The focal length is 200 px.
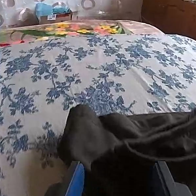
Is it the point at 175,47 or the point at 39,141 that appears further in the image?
the point at 175,47

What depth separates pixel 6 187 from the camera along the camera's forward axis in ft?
0.515

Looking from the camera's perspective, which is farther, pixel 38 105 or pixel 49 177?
pixel 38 105

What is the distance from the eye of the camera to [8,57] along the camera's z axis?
1.165ft

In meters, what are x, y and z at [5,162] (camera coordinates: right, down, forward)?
(-0.092, 0.060, 0.178)

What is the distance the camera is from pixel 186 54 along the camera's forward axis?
0.413 meters

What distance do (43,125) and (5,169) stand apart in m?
0.067

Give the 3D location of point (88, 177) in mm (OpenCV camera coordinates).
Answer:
(-8, 61, 150)

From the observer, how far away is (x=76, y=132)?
0.183 m

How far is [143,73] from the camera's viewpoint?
32.7 cm

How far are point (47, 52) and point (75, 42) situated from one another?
0.068 metres

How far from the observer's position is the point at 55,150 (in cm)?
19.6

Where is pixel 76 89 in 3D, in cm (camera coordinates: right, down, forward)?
(-3.0, -1.3, 28.0)

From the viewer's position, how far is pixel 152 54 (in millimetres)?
390

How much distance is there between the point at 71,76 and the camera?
30.6 centimetres

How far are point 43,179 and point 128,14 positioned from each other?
7.328ft

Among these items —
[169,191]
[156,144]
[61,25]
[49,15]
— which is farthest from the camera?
[49,15]

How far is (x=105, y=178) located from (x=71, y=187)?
0.198ft

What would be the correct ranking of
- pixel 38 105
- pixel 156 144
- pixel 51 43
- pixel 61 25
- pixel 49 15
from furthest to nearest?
pixel 49 15, pixel 61 25, pixel 51 43, pixel 38 105, pixel 156 144

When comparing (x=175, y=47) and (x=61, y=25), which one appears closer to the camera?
(x=175, y=47)

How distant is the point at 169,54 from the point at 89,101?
234 mm

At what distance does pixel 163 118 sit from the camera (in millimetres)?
206

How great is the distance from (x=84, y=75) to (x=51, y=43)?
0.469 feet
